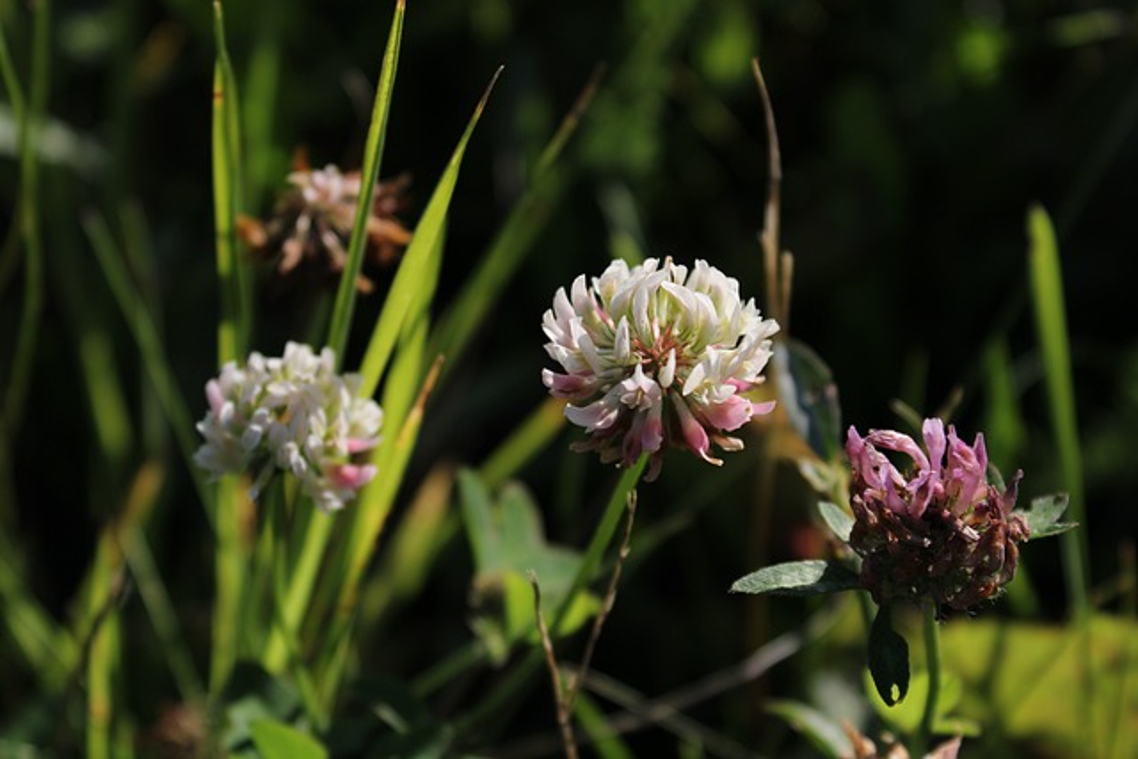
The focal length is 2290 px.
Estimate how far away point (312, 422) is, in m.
0.211
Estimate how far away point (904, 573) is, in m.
0.193
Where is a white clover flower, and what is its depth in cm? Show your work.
Location: (657, 359)
Edges: (546, 351), (763, 367)
Span in pixels = √((763 − 546)² + (367 − 351)²) = 218 px
Real span ≈ 1.9 cm
Distance from the camera = focal length × real span ÷ span in pixels = 2290 × 1.9 ÷ 218 = 20.0 cm
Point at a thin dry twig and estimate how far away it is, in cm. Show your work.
Location: (772, 212)
Edges: (758, 59), (783, 329)
Span in pixels = √((783 − 758)² + (329 − 59)²) = 271 px
Real span ≈ 3.0 cm
Distance from the camera = focal length × real span ÷ span in pixels = 2290 × 3.0 ÷ 271 = 25.4 cm
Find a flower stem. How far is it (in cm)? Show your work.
Location: (562, 608)
Edges: (466, 729), (644, 459)
Span in pixels = √((644 − 466)² + (729 − 459)²) = 323 px
Real span ≈ 3.3 cm
Distance from the camera = focal length × real span ÷ span in pixels = 2290 × 3.3 ÷ 323 = 23.4 cm
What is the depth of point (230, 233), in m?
0.238
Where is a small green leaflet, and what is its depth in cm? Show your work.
Location: (799, 580)
Edges: (731, 585), (856, 576)
Span in pixels = √((856 − 731)² + (585 − 576)²) = 125 px
Real span ≈ 1.1 cm
Distance from the camera = focal length × real span ÷ span in pixels = 2290 × 1.1 ÷ 125 = 20.2 cm
